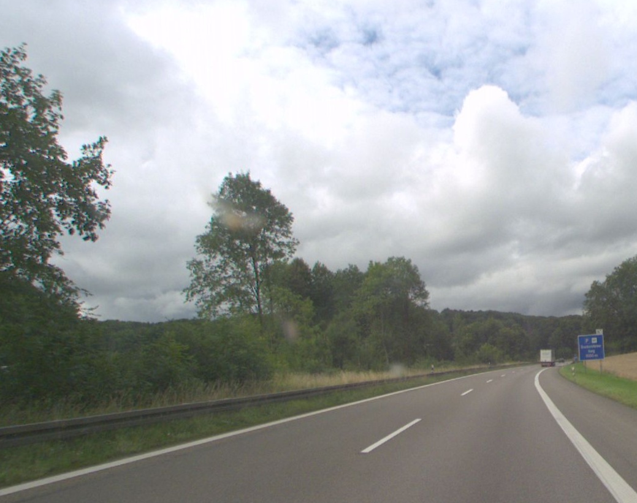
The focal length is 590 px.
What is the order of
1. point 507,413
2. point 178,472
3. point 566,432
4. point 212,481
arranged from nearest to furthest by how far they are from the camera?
point 212,481
point 178,472
point 566,432
point 507,413

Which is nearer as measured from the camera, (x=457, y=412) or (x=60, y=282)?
(x=457, y=412)

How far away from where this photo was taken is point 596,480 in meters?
6.60

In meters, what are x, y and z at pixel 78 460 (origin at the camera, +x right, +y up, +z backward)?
(-3.66, -3.36, -10.58)

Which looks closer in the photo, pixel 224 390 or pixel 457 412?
pixel 457 412

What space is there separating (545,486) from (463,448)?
12.1ft

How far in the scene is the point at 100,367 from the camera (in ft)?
60.3

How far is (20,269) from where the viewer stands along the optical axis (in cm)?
1972

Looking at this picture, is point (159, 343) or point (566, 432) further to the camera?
point (159, 343)

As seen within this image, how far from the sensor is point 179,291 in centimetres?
5806

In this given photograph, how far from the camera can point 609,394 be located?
875 inches

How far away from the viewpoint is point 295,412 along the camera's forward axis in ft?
63.2

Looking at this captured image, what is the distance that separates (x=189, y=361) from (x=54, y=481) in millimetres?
10942

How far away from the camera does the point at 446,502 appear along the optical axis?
19.7 feet

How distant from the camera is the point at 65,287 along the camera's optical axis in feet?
67.5

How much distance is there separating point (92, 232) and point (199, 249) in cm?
3623

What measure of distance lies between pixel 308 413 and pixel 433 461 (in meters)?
10.8

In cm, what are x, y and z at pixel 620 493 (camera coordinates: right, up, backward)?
(337, -267, -586)

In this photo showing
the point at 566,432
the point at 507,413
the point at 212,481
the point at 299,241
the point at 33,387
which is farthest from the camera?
the point at 299,241

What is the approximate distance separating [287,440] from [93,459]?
3.42 meters

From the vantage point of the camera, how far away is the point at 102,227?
23443mm

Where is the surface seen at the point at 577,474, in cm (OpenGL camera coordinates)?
(335, -286, -698)

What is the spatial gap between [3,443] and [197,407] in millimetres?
5468
